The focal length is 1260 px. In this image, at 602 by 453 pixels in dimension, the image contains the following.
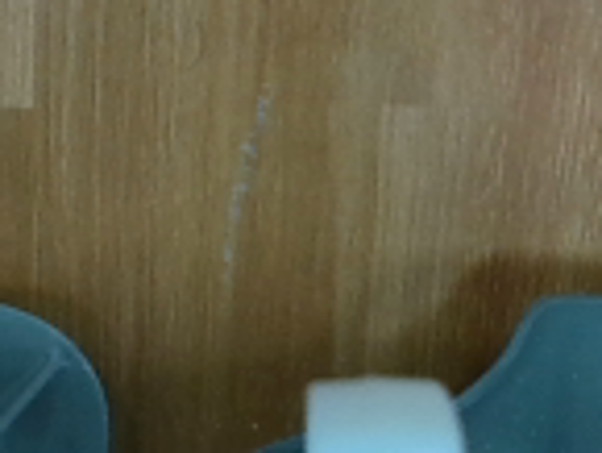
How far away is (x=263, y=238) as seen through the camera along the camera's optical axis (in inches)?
9.47

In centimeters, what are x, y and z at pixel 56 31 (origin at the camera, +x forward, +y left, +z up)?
(22.7, 4.4, 3.5)

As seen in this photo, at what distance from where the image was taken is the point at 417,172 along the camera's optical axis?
239mm

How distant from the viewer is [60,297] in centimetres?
24.1

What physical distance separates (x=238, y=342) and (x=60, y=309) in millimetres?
35

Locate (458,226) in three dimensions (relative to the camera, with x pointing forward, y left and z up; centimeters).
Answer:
(24.2, -3.0, 0.0)

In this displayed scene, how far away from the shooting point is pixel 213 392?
0.248 m

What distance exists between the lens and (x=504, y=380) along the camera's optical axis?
0.223m

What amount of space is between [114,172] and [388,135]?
0.169ft

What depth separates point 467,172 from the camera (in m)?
0.240

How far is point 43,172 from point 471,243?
0.082 m

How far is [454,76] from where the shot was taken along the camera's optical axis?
0.235 m

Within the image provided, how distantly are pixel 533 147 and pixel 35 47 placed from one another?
0.094m

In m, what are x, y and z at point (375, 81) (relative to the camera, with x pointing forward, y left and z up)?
(0.234, -0.014, 0.027)

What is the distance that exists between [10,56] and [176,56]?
3.0cm

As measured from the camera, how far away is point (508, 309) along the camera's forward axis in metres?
0.248

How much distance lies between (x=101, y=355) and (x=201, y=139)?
0.047 m

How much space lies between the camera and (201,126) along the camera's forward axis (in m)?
0.234
